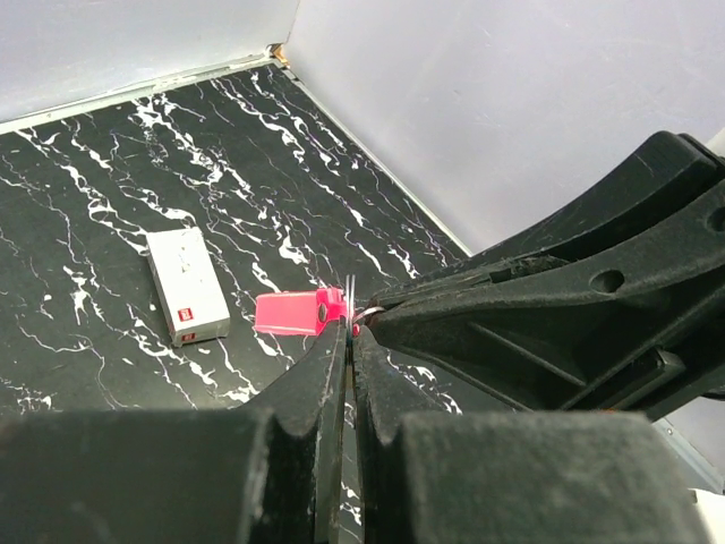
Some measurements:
Question: How far from point [444, 32] is point [228, 204]?
[A] 0.12 metres
[B] 0.37 metres
[C] 0.25 metres
[D] 0.17 metres
Answer: [B] 0.37 metres

Question: From where this photo was taken, how far away is point [553, 291]?
[A] 0.14 metres
[B] 0.24 metres
Answer: [A] 0.14 metres

Question: Which is farther away in this picture, point [228, 204] or point [421, 83]?
[A] point [228, 204]
[B] point [421, 83]
Answer: [B] point [421, 83]

Question: farther from camera: point [560, 91] than point [392, 31]?
[A] Yes
[B] No
Answer: [B] No

Question: From where this photo was taken, how far away is point [300, 204]?
[A] 0.16 metres
[B] 0.30 metres
[C] 1.16 metres
[D] 0.59 metres
Answer: [D] 0.59 metres

Question: Point [444, 32] is less than 0.46 metres from camera, true?
[A] No
[B] Yes
Answer: [A] No

Question: Report the point-to-point distance between point [392, 31] and point [560, 91].
[A] 0.46 metres
[B] 0.25 metres
[C] 0.14 metres
Answer: [B] 0.25 metres

